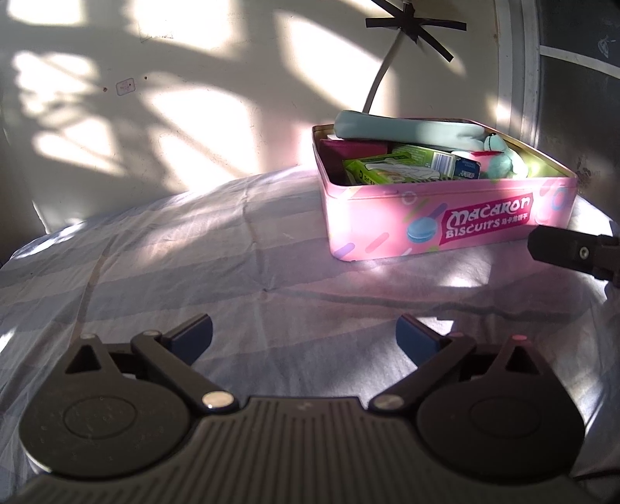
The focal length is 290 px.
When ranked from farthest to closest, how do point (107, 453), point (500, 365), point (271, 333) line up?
point (271, 333) > point (500, 365) > point (107, 453)

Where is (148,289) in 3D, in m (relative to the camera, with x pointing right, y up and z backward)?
(-0.159, -0.041, -0.266)

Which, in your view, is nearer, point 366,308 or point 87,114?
point 366,308

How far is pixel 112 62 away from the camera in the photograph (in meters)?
0.325

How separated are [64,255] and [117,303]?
9.16 inches

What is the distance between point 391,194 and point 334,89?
322mm

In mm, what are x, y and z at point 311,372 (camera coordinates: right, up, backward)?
(6, -80, -177)

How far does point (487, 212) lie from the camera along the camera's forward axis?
0.751ft

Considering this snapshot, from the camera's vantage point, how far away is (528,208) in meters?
0.226

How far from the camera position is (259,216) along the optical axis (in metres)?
0.354

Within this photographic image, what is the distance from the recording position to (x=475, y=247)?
0.251 metres

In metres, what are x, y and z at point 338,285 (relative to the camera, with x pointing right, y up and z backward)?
(0.030, -0.030, -0.239)

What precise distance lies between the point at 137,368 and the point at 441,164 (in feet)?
1.056

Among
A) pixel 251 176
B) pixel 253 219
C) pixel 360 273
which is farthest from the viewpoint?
pixel 251 176

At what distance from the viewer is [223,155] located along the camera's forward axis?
47.5cm

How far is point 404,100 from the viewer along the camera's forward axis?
1.562ft

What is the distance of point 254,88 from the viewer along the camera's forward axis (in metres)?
0.419

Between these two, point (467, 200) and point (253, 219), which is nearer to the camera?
point (467, 200)

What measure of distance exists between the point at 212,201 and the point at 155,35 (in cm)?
30.4

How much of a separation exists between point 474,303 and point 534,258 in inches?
3.76

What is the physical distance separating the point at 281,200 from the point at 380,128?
0.546 ft

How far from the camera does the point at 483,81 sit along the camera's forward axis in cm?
47.0

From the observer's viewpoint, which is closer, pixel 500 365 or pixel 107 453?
pixel 107 453
